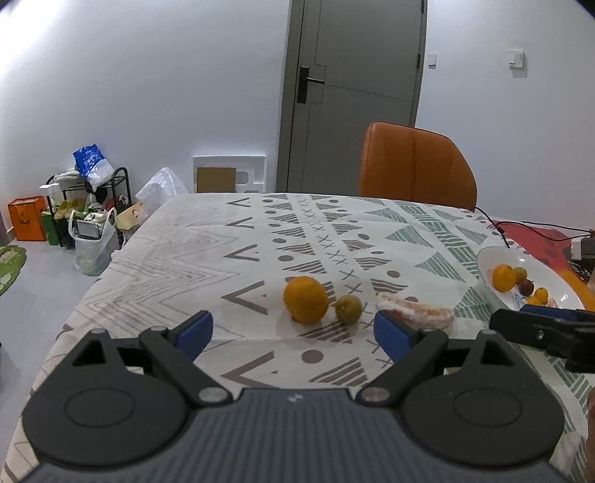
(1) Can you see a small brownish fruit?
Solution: yes
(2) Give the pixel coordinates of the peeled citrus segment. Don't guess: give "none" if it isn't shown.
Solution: (420, 316)
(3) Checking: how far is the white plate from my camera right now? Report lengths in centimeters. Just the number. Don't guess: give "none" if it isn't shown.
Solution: 31.8
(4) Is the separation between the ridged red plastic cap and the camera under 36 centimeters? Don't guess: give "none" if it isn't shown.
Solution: none
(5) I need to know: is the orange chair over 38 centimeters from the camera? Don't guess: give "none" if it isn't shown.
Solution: yes
